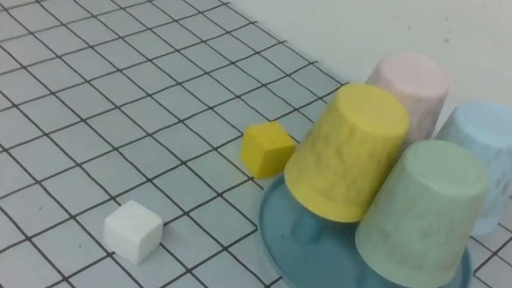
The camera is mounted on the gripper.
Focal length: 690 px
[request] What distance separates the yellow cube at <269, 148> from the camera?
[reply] 23.9 in
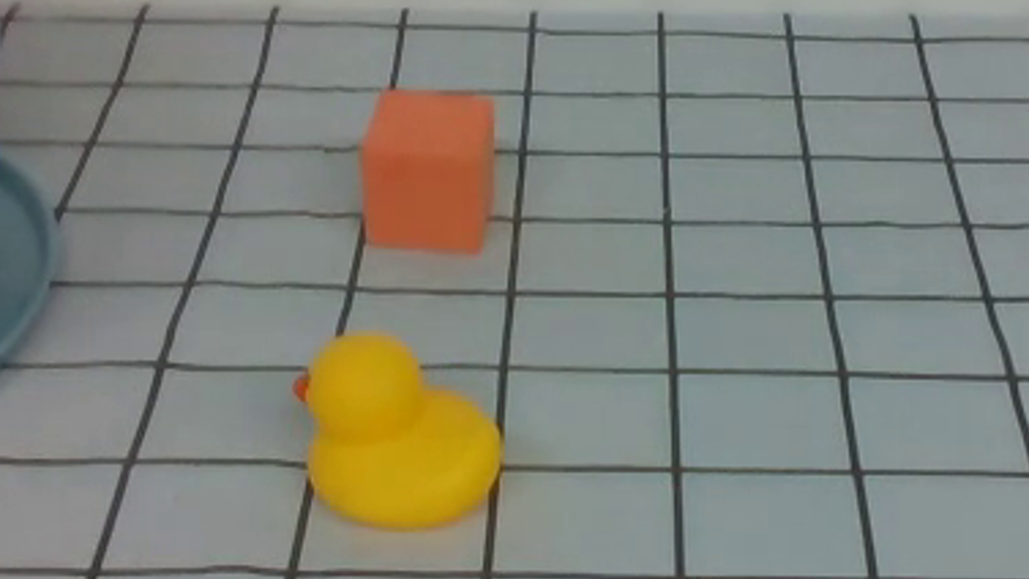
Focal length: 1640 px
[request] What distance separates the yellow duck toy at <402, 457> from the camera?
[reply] 16.1 in
